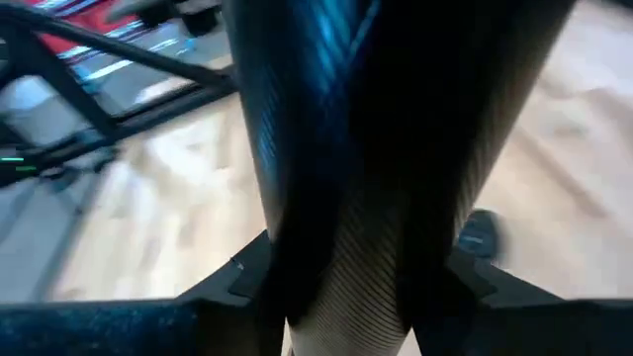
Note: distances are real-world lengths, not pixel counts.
**Question:** how far between pixel (452, 332) and pixel (202, 286)
**Answer:** Around 2.1 inches.

**Question:** distance from pixel (596, 234) to pixel (78, 298)?
**Answer:** Around 20.1 inches.

**Question:** Measure how much further back pixel (596, 234) is relative to pixel (452, 332).
**Answer:** Around 6.2 inches.

**Question:** Which of pixel (552, 124) and pixel (202, 286) is at the greater distance from the camera?
**Answer:** Pixel (552, 124).

**Question:** How far off is pixel (273, 166) from whoever took this picture?
**Answer:** Around 2.4 inches.

